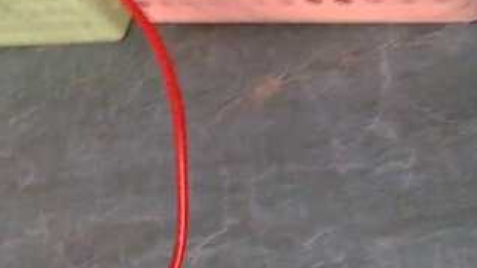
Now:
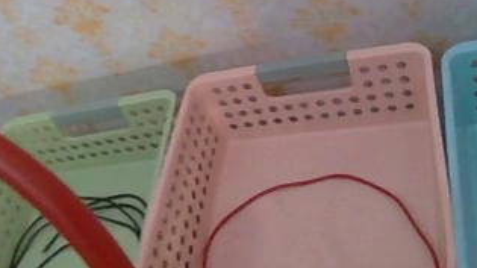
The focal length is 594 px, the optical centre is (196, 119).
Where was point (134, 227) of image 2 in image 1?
out of view
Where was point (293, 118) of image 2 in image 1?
out of view
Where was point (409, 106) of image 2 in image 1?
out of view
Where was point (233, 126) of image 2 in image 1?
out of view
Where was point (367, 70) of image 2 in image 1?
out of view
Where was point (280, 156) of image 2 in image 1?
out of view
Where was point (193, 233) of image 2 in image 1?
out of view
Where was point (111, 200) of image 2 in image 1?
out of view
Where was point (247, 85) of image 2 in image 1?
out of view
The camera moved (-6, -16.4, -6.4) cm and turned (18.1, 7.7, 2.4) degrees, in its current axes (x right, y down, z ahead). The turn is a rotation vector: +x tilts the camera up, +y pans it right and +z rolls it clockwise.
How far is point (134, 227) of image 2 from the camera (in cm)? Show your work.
In image 1: out of view, so can't triangulate
Depth ≈ 56.1 cm
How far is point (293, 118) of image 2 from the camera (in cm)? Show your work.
In image 1: out of view, so can't triangulate
Depth ≈ 54.6 cm
